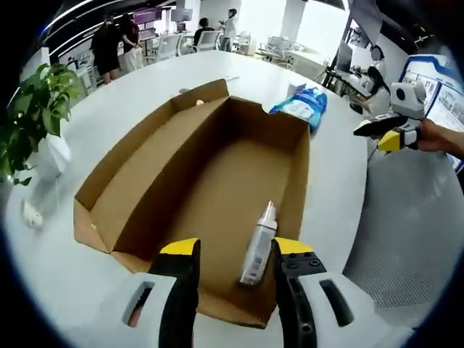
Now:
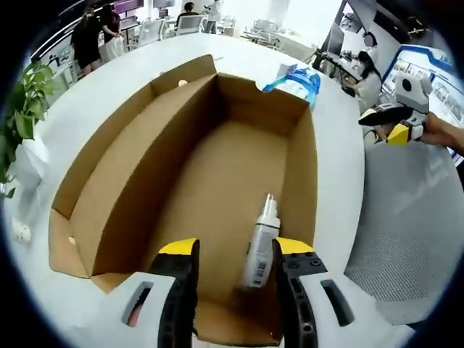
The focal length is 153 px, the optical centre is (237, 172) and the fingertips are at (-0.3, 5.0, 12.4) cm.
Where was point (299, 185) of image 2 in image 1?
[295, 193]
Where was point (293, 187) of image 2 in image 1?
[290, 196]
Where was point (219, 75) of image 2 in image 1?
[231, 98]
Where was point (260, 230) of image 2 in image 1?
[260, 230]
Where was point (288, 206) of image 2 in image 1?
[285, 212]
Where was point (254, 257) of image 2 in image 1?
[252, 252]
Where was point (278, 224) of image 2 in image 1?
[275, 226]
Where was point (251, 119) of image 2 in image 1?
[260, 136]
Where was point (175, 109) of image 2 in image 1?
[193, 128]
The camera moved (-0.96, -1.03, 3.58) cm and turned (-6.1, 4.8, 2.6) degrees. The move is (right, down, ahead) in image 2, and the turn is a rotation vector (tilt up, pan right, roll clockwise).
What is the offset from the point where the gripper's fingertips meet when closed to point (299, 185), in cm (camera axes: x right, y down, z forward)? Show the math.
In image 1: (295, 193)
Lens distortion: small
Without the rotation = (295, 193) rotated by (6.1, -4.8, -2.6) degrees = (281, 174)
Parallax in x = 281 - 299 = -18 px
Pixels from centre = 281 - 237 = 44 px
Depth = (focal length * move right - pixels from centre * move ahead) / parallax = (153 * (-0.96) - 44 * 3.58) / (-18) = (-146.88 - 157.52) / (-18) = -304.4 / (-18) = 16.9 cm
Right of the camera ≈ 7.3 cm
Down from the camera ≈ 1.5 cm
From the fingertips = (right, down, depth) - fingertips = (7.3, 1.5, 16.9) - (-0.3, 5.0, 12.4) = (7.6, -3.5, 4.5) cm
Between the fingers? no
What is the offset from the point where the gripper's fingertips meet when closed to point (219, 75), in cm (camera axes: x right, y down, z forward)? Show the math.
In image 1: (231, 98)
Lens distortion: too large to triangulate
Estimated depth ≈ 19.7 cm
Right of the camera ≈ -2.8 cm
Down from the camera ≈ -14.8 cm
From the fingertips = (right, down, depth) - fingertips = (-2.8, -14.8, 19.7) - (-0.3, 5.0, 12.4) = (-2.5, -19.8, 7.3) cm
Between the fingers? no
